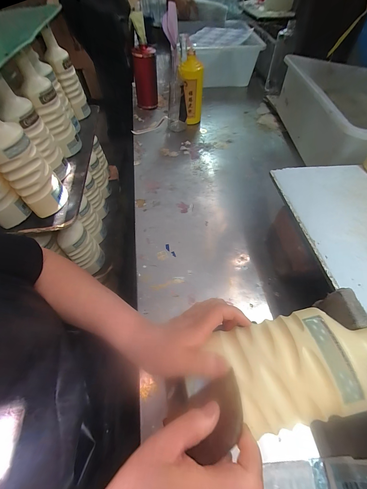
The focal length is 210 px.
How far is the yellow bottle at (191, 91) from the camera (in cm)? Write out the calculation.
Edges: (188, 50), (199, 123)
True span ≈ 23.8 cm
Span in the image = √((199 - 188)² + (123 - 50)²) = 74 px
Distance = focal length · true span / span in the image = 210 · 23.8 / 74 = 67.5 cm
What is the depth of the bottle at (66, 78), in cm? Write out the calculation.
Edges: (42, 30), (88, 115)
True span ≈ 28.5 cm
Span in the image = √((88 - 42)² + (115 - 30)²) = 97 px
Distance = focal length · true span / span in the image = 210 · 28.5 / 97 = 61.7 cm
